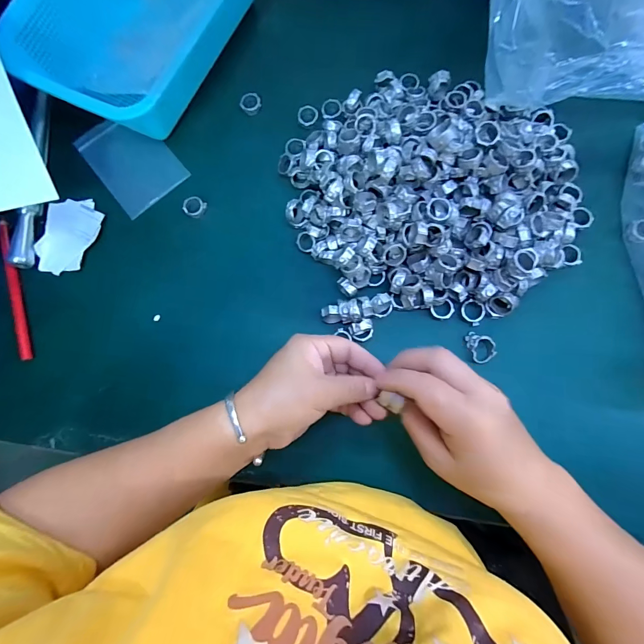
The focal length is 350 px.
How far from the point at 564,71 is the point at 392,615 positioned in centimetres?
46.3

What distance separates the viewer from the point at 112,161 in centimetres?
38.9

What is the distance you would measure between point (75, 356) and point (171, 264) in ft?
0.443

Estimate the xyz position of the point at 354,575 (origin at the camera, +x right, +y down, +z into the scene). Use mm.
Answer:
(17, 135, 187)

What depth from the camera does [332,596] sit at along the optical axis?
173 mm

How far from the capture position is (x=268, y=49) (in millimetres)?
407

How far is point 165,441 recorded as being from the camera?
0.245 metres

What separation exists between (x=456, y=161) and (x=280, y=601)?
1.129 ft

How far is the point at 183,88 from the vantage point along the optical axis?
367 mm

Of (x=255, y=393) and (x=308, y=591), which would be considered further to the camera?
(x=255, y=393)

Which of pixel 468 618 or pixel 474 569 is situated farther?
pixel 474 569

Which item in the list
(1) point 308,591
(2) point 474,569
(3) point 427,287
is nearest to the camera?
(1) point 308,591

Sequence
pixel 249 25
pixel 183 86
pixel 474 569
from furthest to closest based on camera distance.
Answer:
1. pixel 249 25
2. pixel 183 86
3. pixel 474 569

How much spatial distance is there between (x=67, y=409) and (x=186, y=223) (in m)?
0.223

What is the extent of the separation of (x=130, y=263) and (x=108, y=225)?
0.050 metres

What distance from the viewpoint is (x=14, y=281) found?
366mm

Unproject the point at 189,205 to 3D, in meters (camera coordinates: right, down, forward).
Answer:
(-0.140, -0.122, 0.368)

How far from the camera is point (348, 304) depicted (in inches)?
12.81

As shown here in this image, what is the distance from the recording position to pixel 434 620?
171 millimetres

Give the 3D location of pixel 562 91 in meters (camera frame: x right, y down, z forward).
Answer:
(0.237, -0.227, 0.344)

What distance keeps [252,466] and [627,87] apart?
500 millimetres

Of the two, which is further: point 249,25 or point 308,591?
point 249,25

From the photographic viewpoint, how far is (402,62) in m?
0.419
